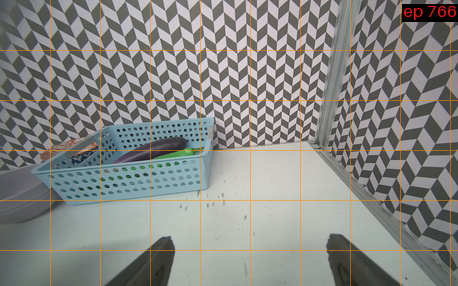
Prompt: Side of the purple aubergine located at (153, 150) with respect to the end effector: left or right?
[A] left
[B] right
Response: [A]

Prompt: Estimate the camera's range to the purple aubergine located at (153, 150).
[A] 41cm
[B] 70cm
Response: [A]

